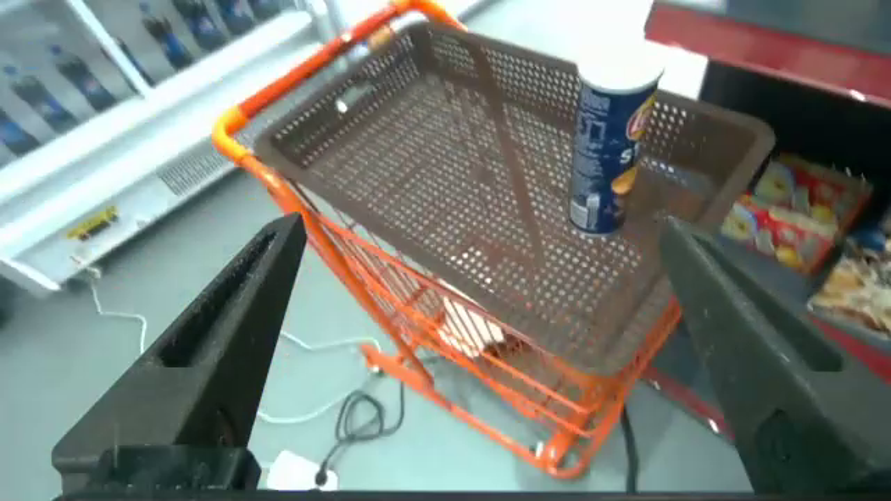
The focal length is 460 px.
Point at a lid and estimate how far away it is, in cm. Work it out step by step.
Position in the image: (620, 64)
Opposite edges: (578, 66), (660, 60)
Size in pixels = sqrt((660 - 578)**2 + (66 - 60)**2) = 82 px
Physical size ~ 6.8 cm
Depth = focal length * physical size / size in pixels = 460 * 6.8 / 82 = 38.1 cm
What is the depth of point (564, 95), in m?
0.609
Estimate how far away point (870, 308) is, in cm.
65.8
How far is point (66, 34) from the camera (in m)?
1.218
